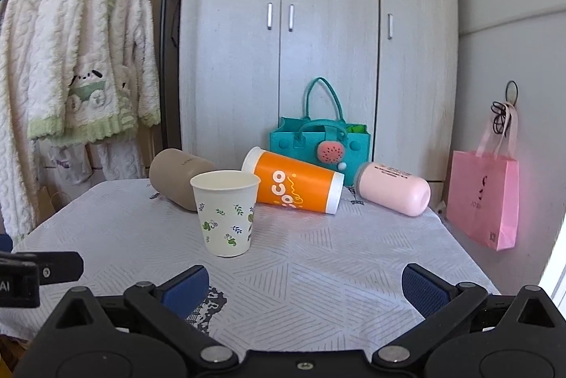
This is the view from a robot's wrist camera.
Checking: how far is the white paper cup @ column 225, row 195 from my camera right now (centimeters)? about 27.9 cm
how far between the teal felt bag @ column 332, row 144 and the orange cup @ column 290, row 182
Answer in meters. about 0.466 m
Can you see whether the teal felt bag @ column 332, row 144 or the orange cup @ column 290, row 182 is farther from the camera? the teal felt bag
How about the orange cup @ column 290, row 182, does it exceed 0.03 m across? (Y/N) Y
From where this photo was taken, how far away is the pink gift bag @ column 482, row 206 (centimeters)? about 79.6 cm
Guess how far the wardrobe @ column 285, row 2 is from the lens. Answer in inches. about 33.9 in
